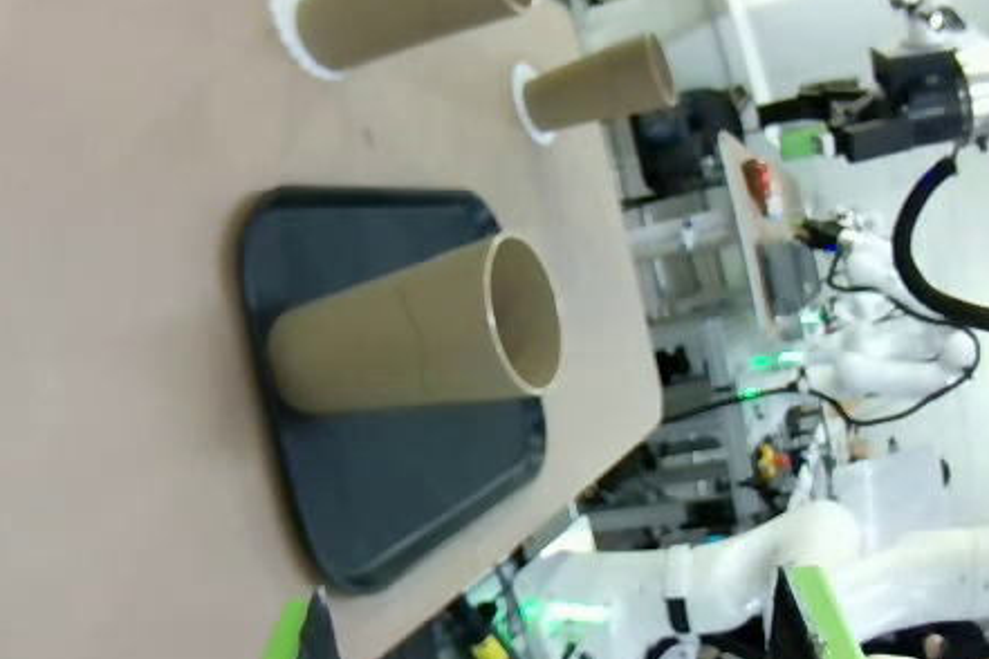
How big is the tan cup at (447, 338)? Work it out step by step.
Actual size: about 16.8 cm
Edges: (281, 394), (555, 302)
Size in pixels = sqrt((555 - 281)^2 + (394 - 302)^2) = 289 px
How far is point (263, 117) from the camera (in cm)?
50.8
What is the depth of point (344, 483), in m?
0.51
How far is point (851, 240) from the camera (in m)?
2.24
